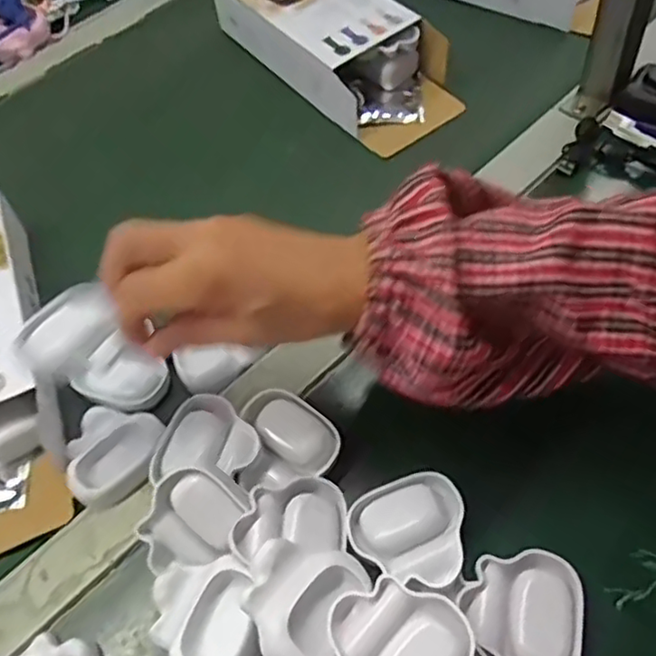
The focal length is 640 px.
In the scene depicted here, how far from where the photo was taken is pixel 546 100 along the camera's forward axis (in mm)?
629

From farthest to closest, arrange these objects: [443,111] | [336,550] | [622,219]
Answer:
[443,111]
[336,550]
[622,219]

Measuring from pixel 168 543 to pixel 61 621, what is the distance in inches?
2.77

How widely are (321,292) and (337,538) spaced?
0.14m

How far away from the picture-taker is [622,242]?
28.8 centimetres

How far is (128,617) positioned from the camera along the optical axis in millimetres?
350

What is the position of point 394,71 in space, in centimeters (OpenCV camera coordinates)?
(5.7, -22.2, 55.1)

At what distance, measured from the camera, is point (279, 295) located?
0.29 metres

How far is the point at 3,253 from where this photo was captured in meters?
0.43

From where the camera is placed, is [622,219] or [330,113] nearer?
[622,219]

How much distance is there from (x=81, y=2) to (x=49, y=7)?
33 millimetres

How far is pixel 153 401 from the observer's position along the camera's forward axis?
41.6 cm

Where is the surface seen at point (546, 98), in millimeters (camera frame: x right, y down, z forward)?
(218, -228, 626)

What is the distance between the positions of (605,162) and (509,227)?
24.1 centimetres

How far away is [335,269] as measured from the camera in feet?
0.99

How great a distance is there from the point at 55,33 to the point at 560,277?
0.60 metres

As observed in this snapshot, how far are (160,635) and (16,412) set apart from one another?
0.551 feet

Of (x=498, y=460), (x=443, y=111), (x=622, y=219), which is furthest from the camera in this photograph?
(x=443, y=111)

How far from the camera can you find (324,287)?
0.30 metres

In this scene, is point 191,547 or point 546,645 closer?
point 546,645

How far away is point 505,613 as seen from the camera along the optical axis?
320 mm

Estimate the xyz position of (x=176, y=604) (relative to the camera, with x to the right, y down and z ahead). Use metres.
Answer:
(-0.078, 0.143, 0.330)

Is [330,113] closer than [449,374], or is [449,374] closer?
[449,374]
